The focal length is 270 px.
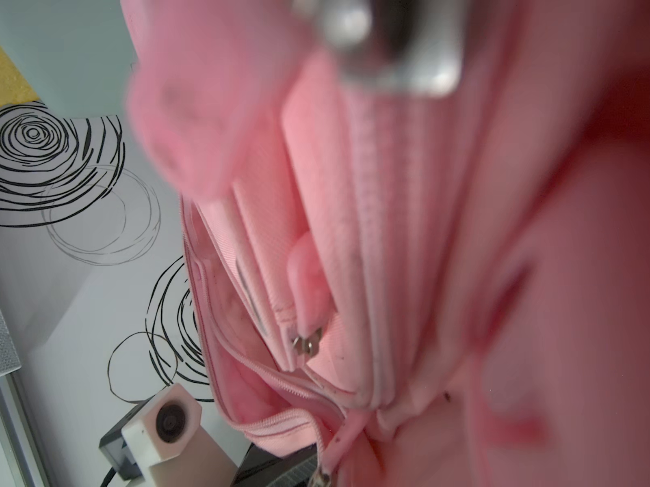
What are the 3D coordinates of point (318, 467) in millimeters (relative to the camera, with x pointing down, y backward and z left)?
(87, -113, 3)

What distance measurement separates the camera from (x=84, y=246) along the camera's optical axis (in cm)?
43.3

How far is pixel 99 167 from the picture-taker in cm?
45.1

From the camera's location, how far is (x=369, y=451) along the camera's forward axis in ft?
0.38

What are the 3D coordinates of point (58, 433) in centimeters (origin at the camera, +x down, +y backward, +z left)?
(25.7, -40.1, 38.7)

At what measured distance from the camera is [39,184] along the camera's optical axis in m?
0.43

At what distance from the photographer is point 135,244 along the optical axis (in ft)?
1.46

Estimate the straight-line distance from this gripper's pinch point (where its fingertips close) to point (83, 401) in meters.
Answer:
0.51

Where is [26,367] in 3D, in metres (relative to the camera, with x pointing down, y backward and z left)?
(0.168, -0.402, 0.432)

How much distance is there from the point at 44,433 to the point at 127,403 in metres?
0.11

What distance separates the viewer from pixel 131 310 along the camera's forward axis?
433 millimetres

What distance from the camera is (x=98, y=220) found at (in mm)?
442

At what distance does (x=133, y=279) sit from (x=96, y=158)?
193 millimetres

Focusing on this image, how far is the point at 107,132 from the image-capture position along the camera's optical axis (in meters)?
0.46

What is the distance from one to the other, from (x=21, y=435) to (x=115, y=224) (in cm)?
29.8

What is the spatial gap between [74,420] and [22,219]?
0.953ft

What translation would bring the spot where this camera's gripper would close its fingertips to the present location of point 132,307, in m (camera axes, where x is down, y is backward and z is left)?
(0.042, -0.339, 0.304)

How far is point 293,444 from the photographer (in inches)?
3.98

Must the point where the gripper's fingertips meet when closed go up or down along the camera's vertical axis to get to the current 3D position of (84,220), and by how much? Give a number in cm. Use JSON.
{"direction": "up", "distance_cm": 8.5}

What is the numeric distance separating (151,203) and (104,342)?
21.1 cm

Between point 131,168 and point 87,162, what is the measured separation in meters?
0.06
